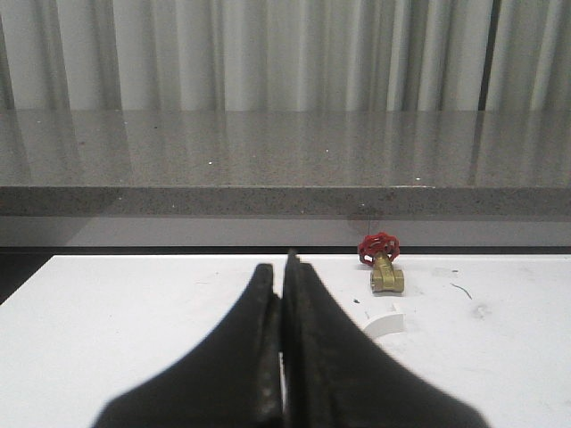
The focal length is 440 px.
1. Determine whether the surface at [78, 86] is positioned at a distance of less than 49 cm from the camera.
no
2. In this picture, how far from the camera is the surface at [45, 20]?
109.8 cm
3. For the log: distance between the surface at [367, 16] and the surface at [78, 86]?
74.8 cm
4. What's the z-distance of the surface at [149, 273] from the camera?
53.7 cm
